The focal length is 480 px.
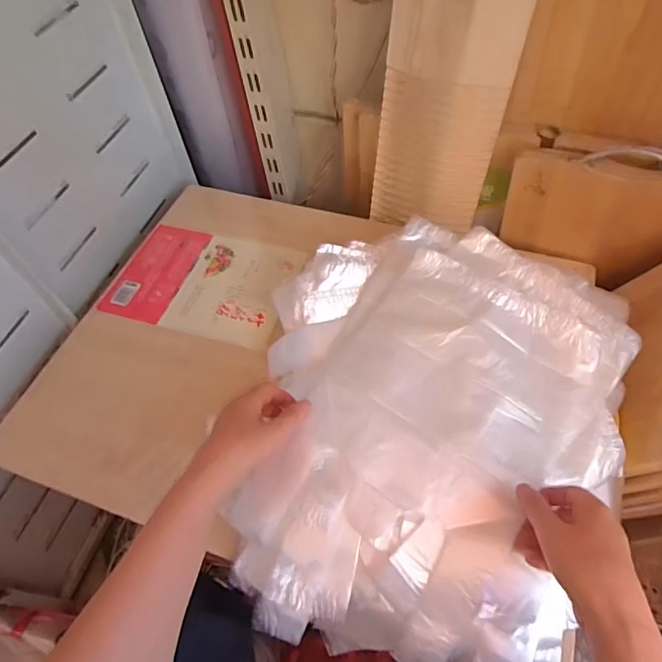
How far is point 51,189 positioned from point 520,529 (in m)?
0.669

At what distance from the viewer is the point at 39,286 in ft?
2.109

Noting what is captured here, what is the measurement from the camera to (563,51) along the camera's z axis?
572 mm

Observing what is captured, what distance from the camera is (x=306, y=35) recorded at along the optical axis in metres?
0.734

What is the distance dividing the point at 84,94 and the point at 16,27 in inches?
4.43

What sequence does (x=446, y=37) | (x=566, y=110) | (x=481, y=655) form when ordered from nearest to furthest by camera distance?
(x=481, y=655)
(x=446, y=37)
(x=566, y=110)

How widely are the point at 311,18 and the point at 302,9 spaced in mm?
18

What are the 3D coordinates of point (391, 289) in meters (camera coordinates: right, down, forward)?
(0.072, -0.049, 0.568)

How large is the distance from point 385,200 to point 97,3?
0.458 meters

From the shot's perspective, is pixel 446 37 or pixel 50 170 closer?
pixel 446 37

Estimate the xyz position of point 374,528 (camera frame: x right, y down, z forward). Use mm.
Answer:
(40, 179, 445)

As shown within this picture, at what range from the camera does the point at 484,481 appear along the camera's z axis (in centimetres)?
44.2

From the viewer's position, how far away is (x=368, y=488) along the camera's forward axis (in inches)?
18.04

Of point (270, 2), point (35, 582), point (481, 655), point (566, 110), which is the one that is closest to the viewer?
point (481, 655)

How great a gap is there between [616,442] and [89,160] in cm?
74.1

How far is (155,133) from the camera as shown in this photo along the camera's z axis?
2.577 feet

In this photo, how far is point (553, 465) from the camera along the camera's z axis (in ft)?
1.488

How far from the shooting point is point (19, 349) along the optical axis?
63.4 centimetres

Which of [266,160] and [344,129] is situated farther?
[266,160]

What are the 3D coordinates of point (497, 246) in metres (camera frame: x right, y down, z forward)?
(0.201, -0.102, 0.575)

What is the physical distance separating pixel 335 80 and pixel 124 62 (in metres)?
0.301

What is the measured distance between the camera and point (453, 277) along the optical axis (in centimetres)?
55.5

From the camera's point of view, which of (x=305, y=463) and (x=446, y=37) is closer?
(x=305, y=463)
